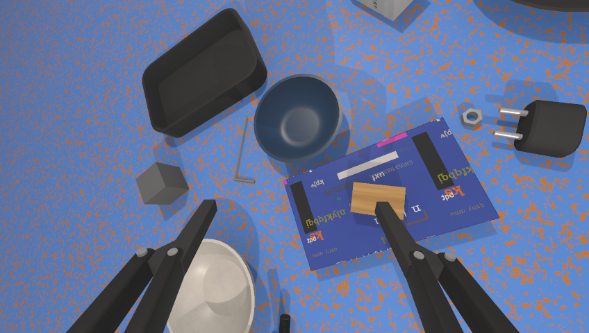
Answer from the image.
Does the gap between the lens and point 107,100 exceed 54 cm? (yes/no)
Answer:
No.
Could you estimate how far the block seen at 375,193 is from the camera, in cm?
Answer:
17.8
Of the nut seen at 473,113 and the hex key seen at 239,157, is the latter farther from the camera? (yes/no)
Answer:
Yes.
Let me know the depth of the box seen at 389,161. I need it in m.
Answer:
0.193
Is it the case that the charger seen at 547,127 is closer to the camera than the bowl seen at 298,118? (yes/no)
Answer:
Yes.
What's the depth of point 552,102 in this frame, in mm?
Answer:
164
